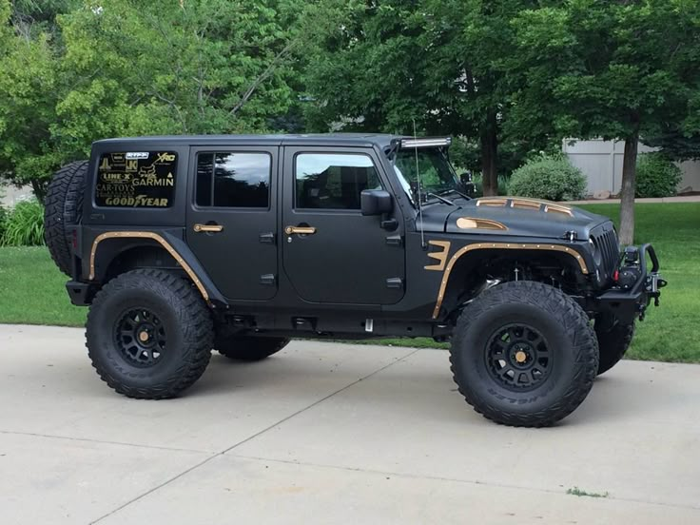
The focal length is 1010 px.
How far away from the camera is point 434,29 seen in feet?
59.1

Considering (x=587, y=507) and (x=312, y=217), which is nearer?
(x=587, y=507)

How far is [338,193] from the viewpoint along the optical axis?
23.7 ft

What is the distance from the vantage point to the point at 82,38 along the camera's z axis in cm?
1420

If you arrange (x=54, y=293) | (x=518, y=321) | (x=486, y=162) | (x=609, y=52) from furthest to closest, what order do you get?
1. (x=486, y=162)
2. (x=609, y=52)
3. (x=54, y=293)
4. (x=518, y=321)

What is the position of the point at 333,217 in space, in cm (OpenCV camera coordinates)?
(-12, -32, 715)

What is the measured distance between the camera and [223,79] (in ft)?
49.5

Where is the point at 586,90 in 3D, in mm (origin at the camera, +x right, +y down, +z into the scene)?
(3570, -2593, 15195)

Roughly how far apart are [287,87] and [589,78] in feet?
28.1

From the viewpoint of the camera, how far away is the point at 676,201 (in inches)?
1062

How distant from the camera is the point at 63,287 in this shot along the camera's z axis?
1278 centimetres

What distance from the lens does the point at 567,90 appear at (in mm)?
15102

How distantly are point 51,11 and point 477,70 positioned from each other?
16.9m

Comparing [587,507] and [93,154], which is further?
[93,154]

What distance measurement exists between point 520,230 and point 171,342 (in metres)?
2.68

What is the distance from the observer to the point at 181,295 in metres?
7.46

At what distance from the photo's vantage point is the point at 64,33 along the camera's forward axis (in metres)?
14.6

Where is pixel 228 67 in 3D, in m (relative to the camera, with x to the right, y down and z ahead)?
(-1.96, -3.17, 16.30)

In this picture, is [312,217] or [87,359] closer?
[312,217]

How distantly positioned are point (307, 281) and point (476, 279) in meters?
1.22

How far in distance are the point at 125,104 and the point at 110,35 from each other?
38.0 inches

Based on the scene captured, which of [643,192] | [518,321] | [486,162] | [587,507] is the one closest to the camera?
[587,507]

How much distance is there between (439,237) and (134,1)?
9.12 meters
